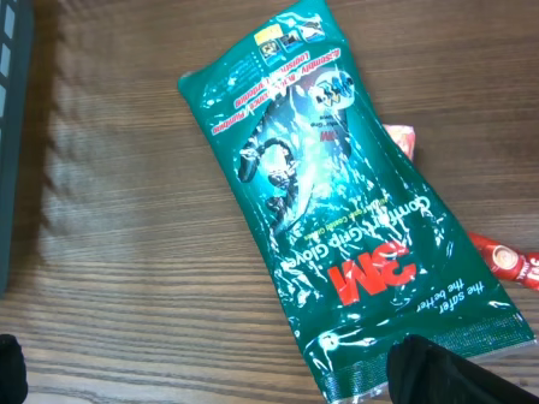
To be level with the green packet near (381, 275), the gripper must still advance 15.6cm.
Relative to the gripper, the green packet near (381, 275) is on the right.
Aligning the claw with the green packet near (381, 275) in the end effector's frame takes 11.9cm to the right and 8.4cm down.
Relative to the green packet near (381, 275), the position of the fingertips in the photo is lower.
